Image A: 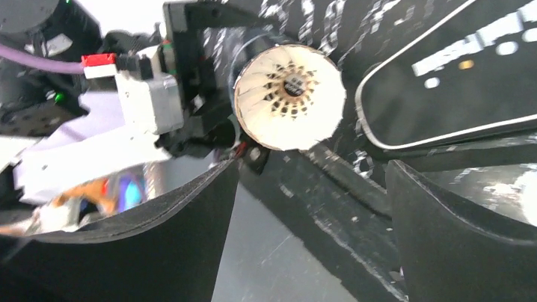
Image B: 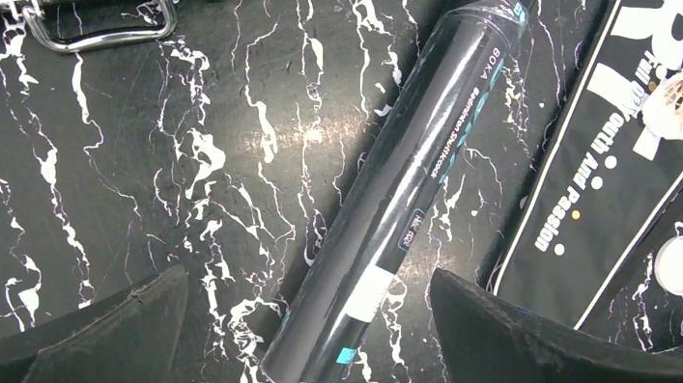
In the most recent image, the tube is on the right.
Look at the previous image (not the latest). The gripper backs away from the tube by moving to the right.
